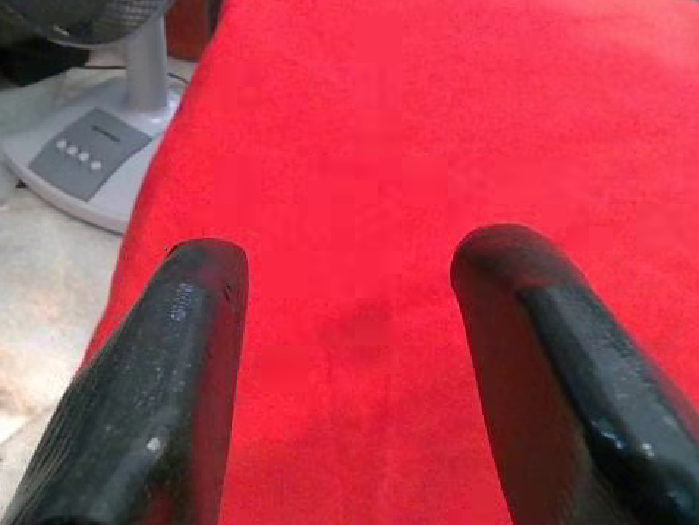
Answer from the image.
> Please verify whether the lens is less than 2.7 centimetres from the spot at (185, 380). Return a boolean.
false
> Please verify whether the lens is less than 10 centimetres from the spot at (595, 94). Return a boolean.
false
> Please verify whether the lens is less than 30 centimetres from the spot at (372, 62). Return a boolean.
true
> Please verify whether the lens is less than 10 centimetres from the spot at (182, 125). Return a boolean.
false
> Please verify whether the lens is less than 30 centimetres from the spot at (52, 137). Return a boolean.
false
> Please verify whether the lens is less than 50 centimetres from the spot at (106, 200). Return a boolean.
false
